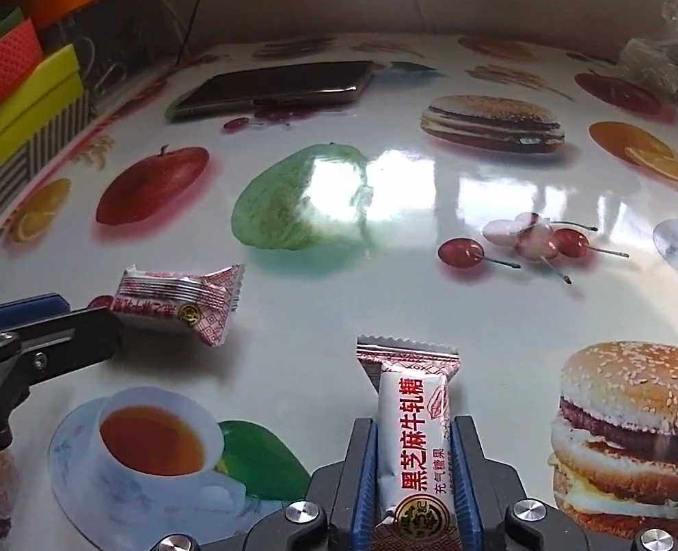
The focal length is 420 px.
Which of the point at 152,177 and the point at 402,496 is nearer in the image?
the point at 402,496

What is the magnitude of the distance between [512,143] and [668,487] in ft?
0.662

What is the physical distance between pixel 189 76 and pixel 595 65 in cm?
42.1

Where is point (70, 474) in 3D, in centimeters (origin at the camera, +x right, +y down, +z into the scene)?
(-11.1, 7.3, 12.9)

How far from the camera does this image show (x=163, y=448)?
13.2cm

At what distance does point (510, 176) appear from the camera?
20.5 centimetres

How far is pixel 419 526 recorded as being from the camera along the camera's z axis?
0.086 metres

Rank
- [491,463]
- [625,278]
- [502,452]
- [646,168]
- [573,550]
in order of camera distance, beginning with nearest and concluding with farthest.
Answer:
[573,550] → [491,463] → [502,452] → [625,278] → [646,168]

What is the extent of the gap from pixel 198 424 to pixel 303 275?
2.89 inches

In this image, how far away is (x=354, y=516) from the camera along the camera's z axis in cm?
7.5

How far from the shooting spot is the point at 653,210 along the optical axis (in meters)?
0.177

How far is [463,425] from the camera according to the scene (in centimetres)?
10.5

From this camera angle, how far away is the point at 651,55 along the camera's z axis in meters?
0.273

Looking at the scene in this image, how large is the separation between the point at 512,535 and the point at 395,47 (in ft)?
1.372

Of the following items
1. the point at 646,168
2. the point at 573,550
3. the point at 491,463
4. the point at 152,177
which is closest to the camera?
the point at 573,550

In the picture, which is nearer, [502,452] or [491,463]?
[491,463]

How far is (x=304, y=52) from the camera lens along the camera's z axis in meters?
0.395

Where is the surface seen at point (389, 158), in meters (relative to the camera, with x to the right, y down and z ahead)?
(0.027, -0.065, 0.227)

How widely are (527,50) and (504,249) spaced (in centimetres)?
30.9

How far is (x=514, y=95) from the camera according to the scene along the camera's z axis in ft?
0.912

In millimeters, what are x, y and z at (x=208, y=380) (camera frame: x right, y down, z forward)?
(-50, 38, 149)

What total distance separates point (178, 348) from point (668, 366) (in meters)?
0.193

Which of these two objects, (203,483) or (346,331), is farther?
(346,331)
